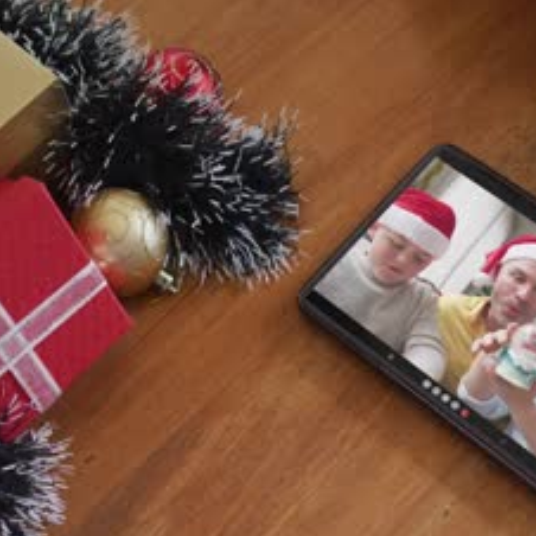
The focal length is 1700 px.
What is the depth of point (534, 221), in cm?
107.4
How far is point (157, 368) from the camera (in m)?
1.05
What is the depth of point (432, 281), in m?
1.06
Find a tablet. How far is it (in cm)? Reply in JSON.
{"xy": [518, 330], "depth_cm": 104.1}
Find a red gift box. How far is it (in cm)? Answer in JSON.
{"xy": [10, 304], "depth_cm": 99.7}
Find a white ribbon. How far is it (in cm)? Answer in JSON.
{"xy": [8, 330], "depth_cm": 99.8}
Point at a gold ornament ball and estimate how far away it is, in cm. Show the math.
Pixel: (124, 240)
Edges: (98, 193), (148, 288)
Apparent size = √((148 - 98)² + (288 - 193)²) = 107 px
True size ≈ 6.5 cm
Distance = focal length × true size / apparent size = 1700 × 6.5 / 107 = 103.3 cm
